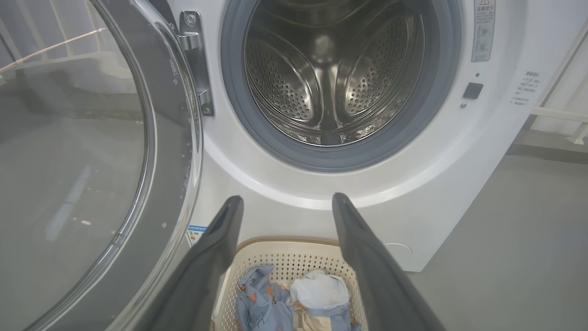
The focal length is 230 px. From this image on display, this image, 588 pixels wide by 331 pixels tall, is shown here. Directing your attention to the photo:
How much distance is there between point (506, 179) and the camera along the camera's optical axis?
94.1 cm

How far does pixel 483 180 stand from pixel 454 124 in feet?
0.409

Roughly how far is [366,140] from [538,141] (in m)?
1.399

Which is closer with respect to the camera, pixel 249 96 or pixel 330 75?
pixel 249 96

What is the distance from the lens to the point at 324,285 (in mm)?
458

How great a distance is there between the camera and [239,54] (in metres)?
0.308

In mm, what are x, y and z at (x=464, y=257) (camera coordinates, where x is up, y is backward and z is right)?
(-270, -611, 475)

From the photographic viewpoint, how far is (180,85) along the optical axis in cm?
27.2

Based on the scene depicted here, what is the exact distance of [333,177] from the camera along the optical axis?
42.4 cm

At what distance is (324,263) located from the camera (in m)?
0.501

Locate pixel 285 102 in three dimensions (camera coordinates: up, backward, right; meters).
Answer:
(0.159, -0.635, -0.018)

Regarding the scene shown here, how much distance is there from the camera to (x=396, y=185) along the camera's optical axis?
0.417 meters

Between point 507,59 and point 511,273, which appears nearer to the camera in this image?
point 507,59

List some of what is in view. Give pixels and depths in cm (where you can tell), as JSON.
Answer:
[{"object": "door", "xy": [82, 156]}, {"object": "drum", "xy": [331, 74], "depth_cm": 61.5}]

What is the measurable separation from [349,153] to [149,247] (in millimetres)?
323

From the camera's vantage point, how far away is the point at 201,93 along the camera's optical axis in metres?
0.327

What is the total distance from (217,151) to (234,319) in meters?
0.311

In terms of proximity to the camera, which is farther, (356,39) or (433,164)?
(356,39)
